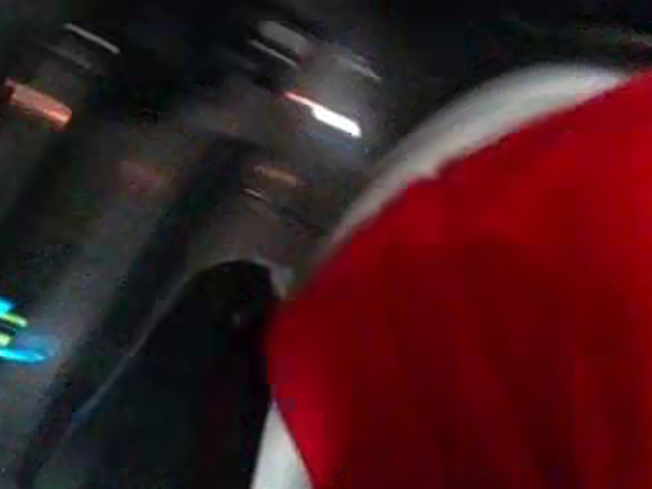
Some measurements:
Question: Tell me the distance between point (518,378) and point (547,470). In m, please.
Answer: approximately 0.008 m

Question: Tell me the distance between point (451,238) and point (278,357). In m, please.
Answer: approximately 0.023 m

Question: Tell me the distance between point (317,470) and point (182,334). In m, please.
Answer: approximately 0.019 m

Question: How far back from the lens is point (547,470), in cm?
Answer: approximately 6.1 cm

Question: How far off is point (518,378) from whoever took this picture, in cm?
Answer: approximately 6.3 cm

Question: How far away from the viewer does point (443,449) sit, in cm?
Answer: approximately 6.8 cm

